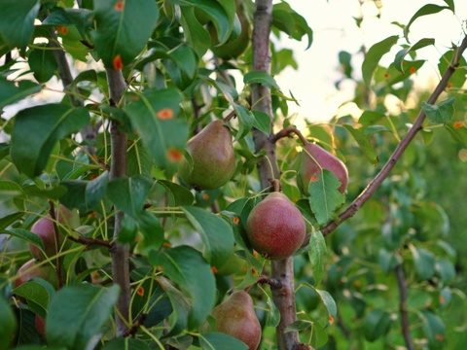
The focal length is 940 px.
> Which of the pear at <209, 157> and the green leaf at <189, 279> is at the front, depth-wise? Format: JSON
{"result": "green leaf"}
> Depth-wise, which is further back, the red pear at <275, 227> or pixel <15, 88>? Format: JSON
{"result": "red pear at <275, 227>"}
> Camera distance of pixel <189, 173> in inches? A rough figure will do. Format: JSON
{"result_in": 46}
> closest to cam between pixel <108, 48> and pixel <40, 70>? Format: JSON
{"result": "pixel <108, 48>"}
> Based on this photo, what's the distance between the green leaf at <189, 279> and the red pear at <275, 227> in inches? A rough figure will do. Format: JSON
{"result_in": 8}
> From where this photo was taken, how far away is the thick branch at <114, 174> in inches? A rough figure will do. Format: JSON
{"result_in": 39}
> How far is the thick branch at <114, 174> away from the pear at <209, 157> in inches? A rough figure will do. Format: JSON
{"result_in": 8}
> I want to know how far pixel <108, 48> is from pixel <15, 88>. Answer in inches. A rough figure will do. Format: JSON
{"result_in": 4}
